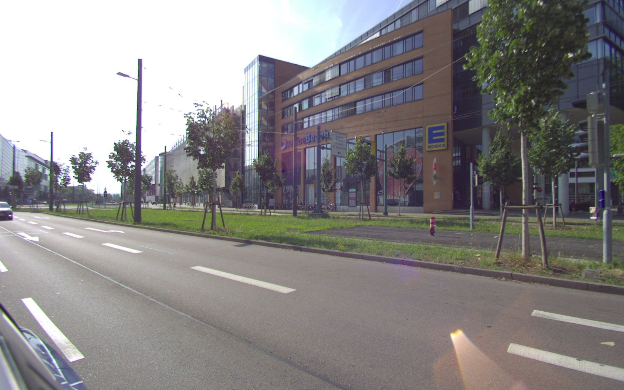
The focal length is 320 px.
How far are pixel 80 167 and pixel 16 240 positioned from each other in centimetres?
2015

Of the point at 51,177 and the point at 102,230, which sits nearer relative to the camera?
the point at 102,230

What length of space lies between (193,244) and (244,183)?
151 ft

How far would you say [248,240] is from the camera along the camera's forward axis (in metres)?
10.7

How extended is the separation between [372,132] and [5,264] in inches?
1623

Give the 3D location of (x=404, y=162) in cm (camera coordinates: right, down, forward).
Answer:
(1046, -326, 3475)

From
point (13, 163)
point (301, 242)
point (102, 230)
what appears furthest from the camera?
point (13, 163)

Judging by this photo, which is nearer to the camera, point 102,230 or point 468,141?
point 102,230

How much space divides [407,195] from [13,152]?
6978cm

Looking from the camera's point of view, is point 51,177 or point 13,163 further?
point 13,163

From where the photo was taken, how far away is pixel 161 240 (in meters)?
11.7

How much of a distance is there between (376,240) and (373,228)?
713 centimetres

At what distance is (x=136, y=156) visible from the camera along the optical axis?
757 inches

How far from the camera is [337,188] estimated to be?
49457 mm

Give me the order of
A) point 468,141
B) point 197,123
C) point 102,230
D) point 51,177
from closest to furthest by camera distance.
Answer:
point 197,123 → point 102,230 → point 51,177 → point 468,141

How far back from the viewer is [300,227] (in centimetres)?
1963

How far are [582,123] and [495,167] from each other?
21.6m

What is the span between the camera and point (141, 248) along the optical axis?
974 cm

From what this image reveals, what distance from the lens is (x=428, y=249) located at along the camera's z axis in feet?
31.5

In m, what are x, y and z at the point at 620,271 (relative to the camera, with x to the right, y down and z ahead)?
(6.07, 1.46, 6.28)

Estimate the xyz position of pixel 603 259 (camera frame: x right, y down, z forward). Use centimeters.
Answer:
(757, 162, 828)

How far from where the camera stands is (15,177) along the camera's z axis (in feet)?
172

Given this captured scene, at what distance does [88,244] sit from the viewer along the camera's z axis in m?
11.1
